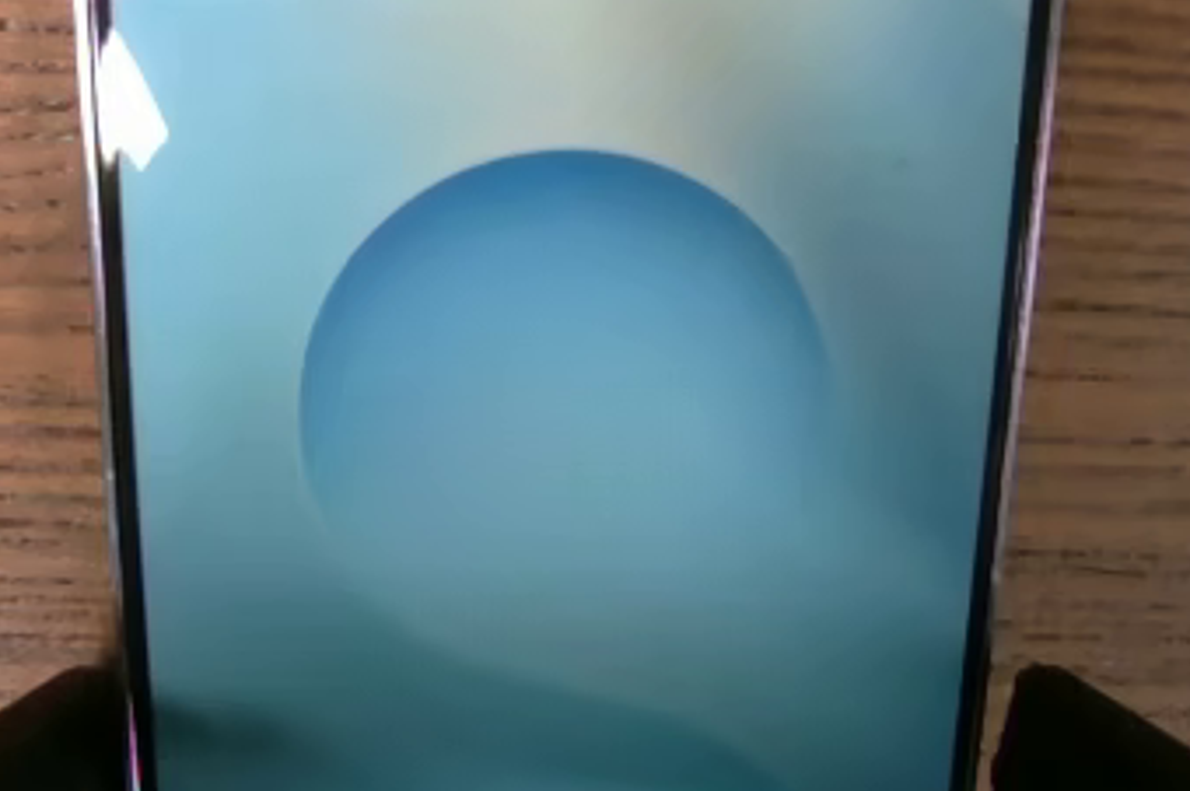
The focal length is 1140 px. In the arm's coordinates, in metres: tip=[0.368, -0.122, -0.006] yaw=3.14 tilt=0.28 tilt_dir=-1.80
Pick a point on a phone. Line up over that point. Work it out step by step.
Phone: pixel (565, 50)
Spot straight below the gripper: (562, 730)
Gap right in the image ~ -0.001 m
Gap up in the image ~ 0.055 m
Image right, in the arm's axes = (cos(yaw), sin(yaw)) = (cos(3.14), sin(3.14)) = (-1.000, 0.002)
Image up, in the arm's axes = (-sin(yaw), cos(yaw)) = (-0.002, -1.000)
Move = gap right * image right + gap up * image up = -0.001 * (-1.000, 0.002) + 0.055 * (-0.002, -1.000) = (0.001, -0.055) m
Target = tip + move = (0.368, -0.122) + (0.001, -0.055) = (0.369, -0.177) m
Length of the move = sqrt(0.001**2 + (-0.055)**2) = 0.055 m
Lined up to begin with (within 0.02 m)? 0.055 >= 0.02, so no
